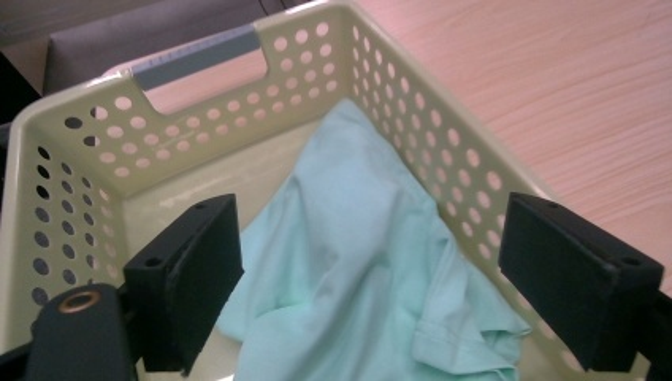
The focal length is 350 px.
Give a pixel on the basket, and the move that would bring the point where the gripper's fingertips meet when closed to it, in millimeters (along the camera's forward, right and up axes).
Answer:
(442, 150), offset (71, 48, 29)

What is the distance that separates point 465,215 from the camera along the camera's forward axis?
190mm

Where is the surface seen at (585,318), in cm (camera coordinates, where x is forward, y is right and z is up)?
(6.9, 5.0, -2.6)

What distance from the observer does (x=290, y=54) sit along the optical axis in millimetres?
235

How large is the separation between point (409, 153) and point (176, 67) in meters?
0.155

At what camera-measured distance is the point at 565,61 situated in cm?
29.1

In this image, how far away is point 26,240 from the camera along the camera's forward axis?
15.4 cm

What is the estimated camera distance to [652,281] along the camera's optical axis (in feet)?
0.201

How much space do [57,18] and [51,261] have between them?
139.6cm

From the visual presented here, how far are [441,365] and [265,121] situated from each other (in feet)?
0.653

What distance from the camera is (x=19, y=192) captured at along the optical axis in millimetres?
164

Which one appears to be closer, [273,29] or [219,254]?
[219,254]

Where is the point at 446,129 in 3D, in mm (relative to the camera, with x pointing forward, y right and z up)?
(175, 56, 31)

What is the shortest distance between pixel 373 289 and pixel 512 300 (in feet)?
0.244

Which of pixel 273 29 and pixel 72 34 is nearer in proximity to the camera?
pixel 273 29

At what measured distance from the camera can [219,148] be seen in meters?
0.261

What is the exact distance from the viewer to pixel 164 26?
1499mm

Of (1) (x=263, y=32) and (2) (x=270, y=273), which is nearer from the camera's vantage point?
(2) (x=270, y=273)
